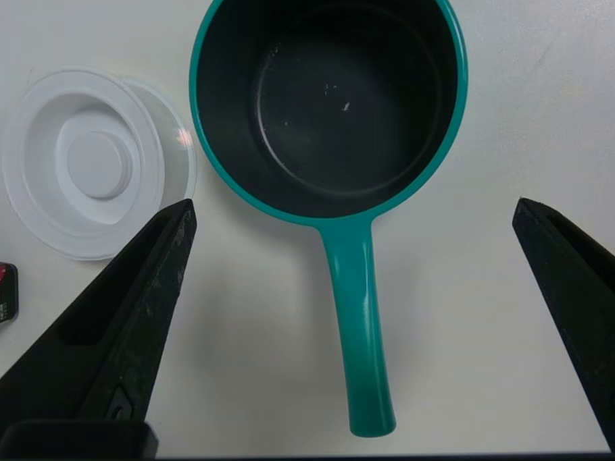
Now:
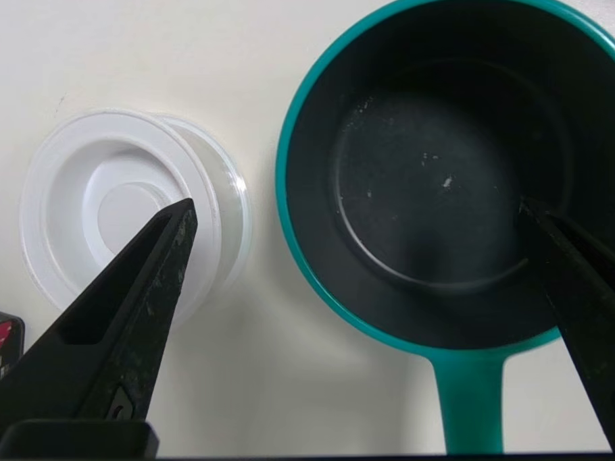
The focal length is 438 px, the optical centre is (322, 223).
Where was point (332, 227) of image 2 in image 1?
[256, 150]
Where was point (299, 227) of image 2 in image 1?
[214, 138]
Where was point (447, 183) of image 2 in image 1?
[346, 107]
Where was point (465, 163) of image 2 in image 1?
[359, 89]
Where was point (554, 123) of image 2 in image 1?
[423, 47]
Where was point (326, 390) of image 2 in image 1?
[271, 295]
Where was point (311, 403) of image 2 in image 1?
[260, 309]
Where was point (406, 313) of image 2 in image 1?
[310, 206]
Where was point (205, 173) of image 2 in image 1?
[148, 113]
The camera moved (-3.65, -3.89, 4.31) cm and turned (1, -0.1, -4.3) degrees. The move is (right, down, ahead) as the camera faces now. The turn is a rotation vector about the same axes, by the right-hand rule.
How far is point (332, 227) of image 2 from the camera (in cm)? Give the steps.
Match in image 1: (256, 150)
Lens distortion: small
Without the rotation = (256, 150) rotated by (-1, 0.1, 4.3) degrees = (262, 153)
Parallax in y = 153 − 227 = -74 px
Pixels from centre = 153 − 223 = -70 px
Depth = (focal length × move down − pixels from centre × move ahead) / parallax = (438 × (-3.89) − (-70) × 4.31) / (-74) = (-1703.82 − (-301.7)) / (-74) = -1402.12 / (-74) = 18.9 cm
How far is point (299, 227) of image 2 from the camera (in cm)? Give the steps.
Match in image 1: (214, 138)
Lens distortion: small
Without the rotation = (214, 138) rotated by (-1, 0.1, 4.3) degrees = (222, 138)
Parallax in y = 138 − 227 = -89 px
Pixels from centre = 138 − 223 = -85 px
Depth = (focal length × move down − pixels from centre × move ahead) / parallax = (438 × (-3.89) − (-85) × 4.31) / (-89) = (-1703.82 − (-366.35)) / (-89) = -1337.47 / (-89) = 15.0 cm
